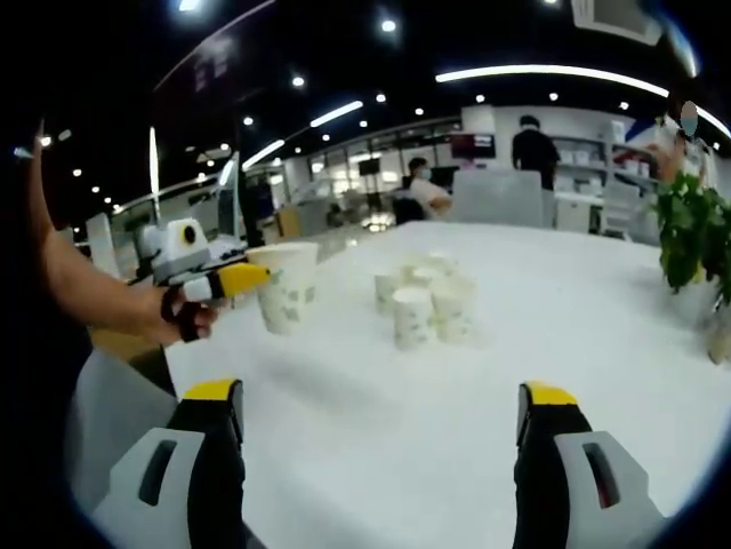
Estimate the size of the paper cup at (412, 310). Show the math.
Physical size: about 8.7 cm
Opposite edges: (411, 287), (414, 347)
Size in pixels = sqrt((414 - 411)^2 + (347 - 287)^2) = 60 px
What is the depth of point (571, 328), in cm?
29.9
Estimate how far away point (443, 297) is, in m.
0.321
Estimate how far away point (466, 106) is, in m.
3.928
